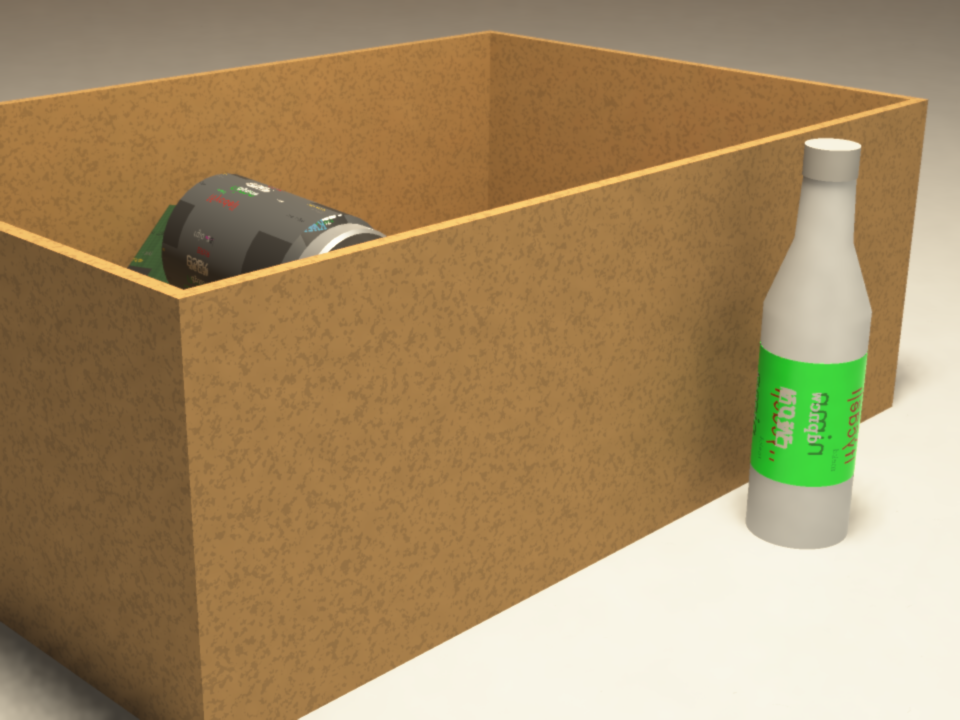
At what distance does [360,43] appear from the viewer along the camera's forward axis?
2.564m

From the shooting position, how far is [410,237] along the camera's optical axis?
0.686m

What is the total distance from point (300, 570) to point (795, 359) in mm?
313

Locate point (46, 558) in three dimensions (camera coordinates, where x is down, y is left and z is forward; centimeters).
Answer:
(9.6, 21.0, 73.8)

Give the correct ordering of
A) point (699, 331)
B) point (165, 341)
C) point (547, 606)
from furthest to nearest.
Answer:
point (699, 331)
point (547, 606)
point (165, 341)

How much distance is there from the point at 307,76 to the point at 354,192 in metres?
0.106

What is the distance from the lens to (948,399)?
3.607 ft

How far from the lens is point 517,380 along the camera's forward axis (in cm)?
76.8

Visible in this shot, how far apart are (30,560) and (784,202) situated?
475 mm

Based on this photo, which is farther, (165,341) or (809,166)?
(809,166)

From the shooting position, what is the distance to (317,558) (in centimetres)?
69.6

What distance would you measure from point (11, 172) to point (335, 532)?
0.408 metres

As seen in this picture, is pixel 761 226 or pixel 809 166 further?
pixel 761 226

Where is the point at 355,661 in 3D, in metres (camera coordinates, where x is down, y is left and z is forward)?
(0.145, 0.060, 0.733)

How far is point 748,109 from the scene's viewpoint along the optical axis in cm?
109.8

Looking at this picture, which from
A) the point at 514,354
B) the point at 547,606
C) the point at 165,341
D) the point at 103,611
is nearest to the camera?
the point at 165,341

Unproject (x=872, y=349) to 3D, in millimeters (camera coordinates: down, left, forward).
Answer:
(-7, -268, 1040)

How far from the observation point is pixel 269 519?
2.190 feet

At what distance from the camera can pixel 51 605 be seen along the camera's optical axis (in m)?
0.747

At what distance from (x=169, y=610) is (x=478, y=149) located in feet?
2.263

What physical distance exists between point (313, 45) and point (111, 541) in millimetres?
1950

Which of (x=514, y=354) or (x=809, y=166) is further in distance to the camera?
(x=809, y=166)

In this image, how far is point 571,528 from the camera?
32.91 inches
